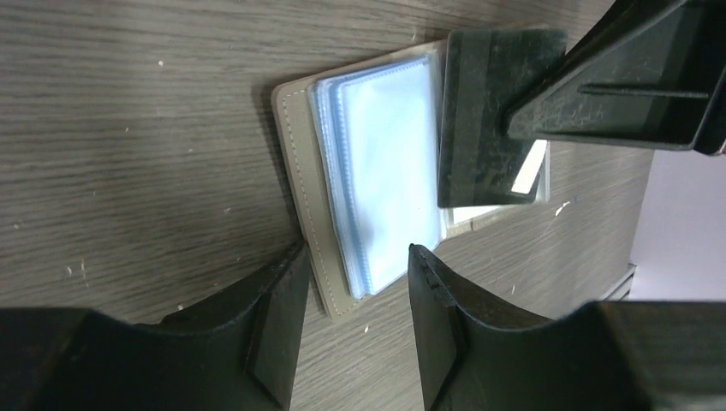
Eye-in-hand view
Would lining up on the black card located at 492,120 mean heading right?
yes
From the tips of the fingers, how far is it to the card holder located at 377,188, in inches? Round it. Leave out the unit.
1
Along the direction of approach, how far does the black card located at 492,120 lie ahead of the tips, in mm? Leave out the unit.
62
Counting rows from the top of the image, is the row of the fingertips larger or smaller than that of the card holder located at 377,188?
larger
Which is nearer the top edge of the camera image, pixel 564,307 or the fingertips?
the fingertips
